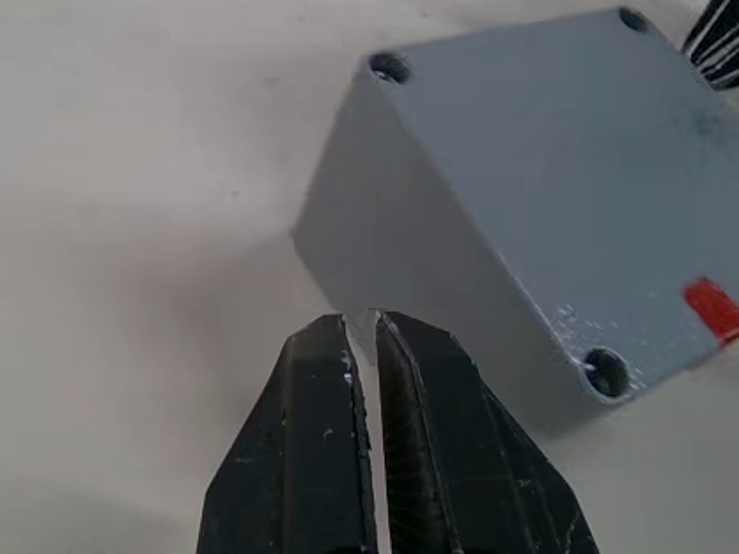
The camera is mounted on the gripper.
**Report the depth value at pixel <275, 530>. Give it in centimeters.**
6.1 centimeters

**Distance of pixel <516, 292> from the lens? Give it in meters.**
0.114 meters

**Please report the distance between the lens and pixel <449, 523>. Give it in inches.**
2.4 inches

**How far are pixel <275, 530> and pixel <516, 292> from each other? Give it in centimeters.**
6.5 centimeters

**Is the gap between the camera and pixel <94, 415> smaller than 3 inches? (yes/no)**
no

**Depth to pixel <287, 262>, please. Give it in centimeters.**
15.5 centimeters

